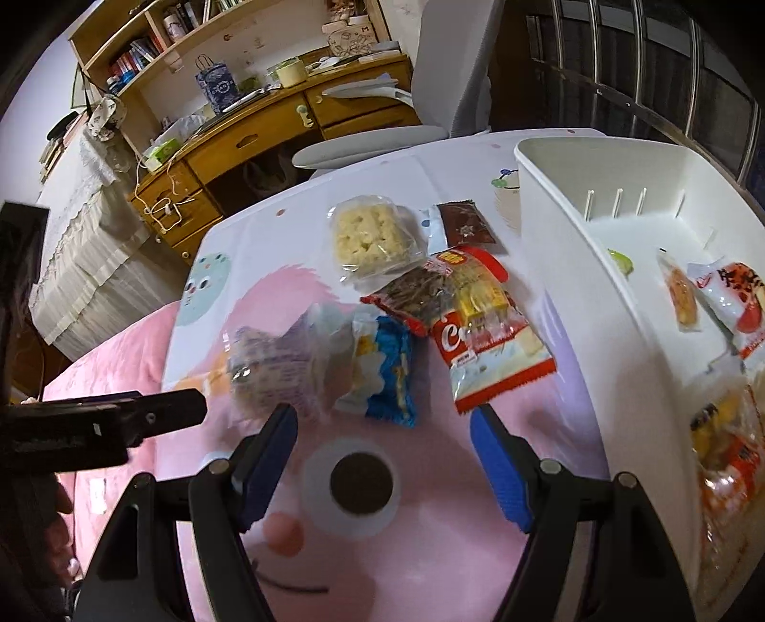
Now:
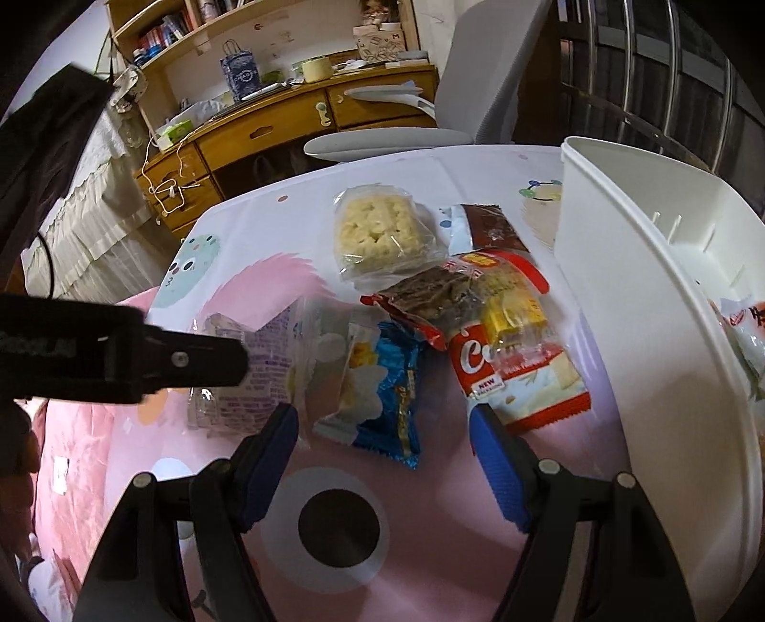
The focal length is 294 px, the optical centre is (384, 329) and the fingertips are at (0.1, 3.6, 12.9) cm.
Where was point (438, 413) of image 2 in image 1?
[429, 384]
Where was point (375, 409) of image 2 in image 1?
[379, 386]
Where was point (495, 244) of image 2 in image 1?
[466, 240]
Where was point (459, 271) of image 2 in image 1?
[434, 270]
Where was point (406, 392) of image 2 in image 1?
[400, 370]
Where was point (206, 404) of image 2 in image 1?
[247, 398]
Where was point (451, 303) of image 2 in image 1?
[430, 298]
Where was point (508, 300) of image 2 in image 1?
[474, 290]
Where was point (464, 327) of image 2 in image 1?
[442, 314]
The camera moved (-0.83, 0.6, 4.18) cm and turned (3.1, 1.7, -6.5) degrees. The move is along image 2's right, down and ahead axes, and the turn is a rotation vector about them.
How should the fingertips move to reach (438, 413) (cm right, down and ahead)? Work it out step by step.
Match in image 1: (429, 384)
Lens distortion: small
With the camera's turn undone = (429, 384) rotated by (-3.1, -1.7, 6.5) degrees = (413, 405)
Disparity in x = 413 - 438 = -25 px
Pixels from centre = 413 - 384 = 29 px
Depth = (focal length · move right - pixels from centre · move ahead) / disparity = (294 · (-0.83) - 29 · 4.18) / (-25) = (-244.02 - 121.22) / (-25) = -365.24 / (-25) = 14.6 cm
Right of the camera ≈ 2.8 cm
Down from the camera ≈ 4.3 cm
From the fingertips = (right, down, depth) - fingertips = (2.8, 4.3, 14.6) - (0.1, 3.6, 12.9) = (2.7, 0.7, 1.7) cm
Between the fingers? maybe
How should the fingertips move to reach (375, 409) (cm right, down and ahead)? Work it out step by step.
Match in image 1: (379, 386)
Lens distortion: small
With the camera's turn undone = (379, 386) rotated by (-3.1, -1.7, 6.5) degrees = (363, 401)
Disparity in x = 363 - 375 = -12 px
Pixels from centre = 363 - 384 = -21 px
Depth = (focal length · move right - pixels from centre · move ahead) / disparity = (294 · (-0.83) - (-21) · 4.18) / (-12) = (-244.02 - (-87.78)) / (-12) = -156.24 / (-12) = 13.0 cm
Right of the camera = (x - centre x) · depth / focal length = (375 - 384) · 13.0 / 294 = -0.4 cm
Down from the camera = (y - centre y) · depth / focal length = (409 - 329) · 13.0 / 294 = 3.5 cm
From the fingertips = (right, down, depth) - fingertips = (-0.4, 3.5, 13.0) - (0.1, 3.6, 12.9) = (-0.5, -0.1, 0.1) cm
Between the fingers? yes
